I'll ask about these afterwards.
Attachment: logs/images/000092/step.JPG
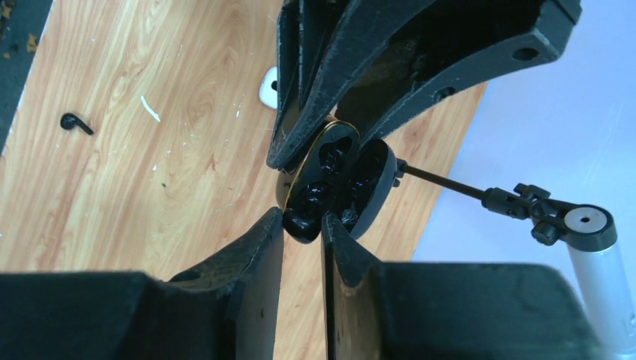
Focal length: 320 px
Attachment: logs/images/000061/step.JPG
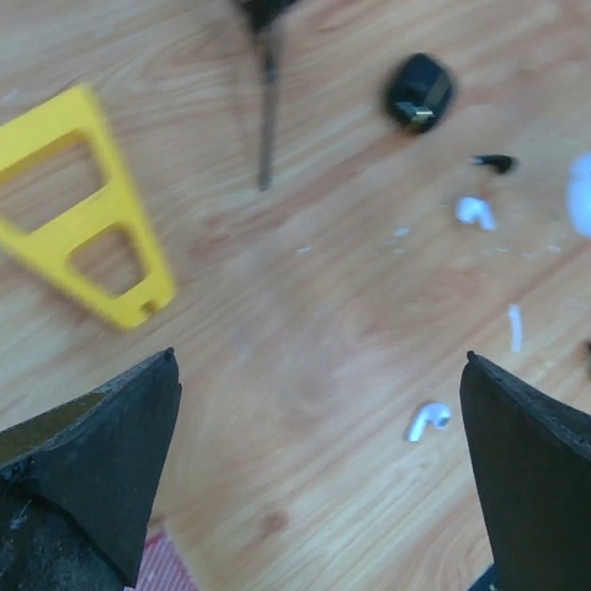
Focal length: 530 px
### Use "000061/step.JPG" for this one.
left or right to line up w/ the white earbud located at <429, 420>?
Right.

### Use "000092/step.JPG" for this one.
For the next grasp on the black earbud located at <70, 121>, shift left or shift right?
Left.

